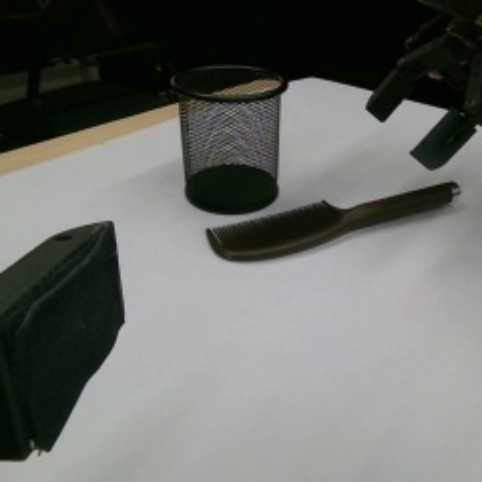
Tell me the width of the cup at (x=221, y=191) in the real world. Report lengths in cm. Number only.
7.5
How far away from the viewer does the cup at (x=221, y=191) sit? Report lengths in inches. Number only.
13.8
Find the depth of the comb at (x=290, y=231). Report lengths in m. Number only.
0.336
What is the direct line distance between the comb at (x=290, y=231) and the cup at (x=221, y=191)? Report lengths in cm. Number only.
6.6
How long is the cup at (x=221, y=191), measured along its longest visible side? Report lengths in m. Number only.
0.128
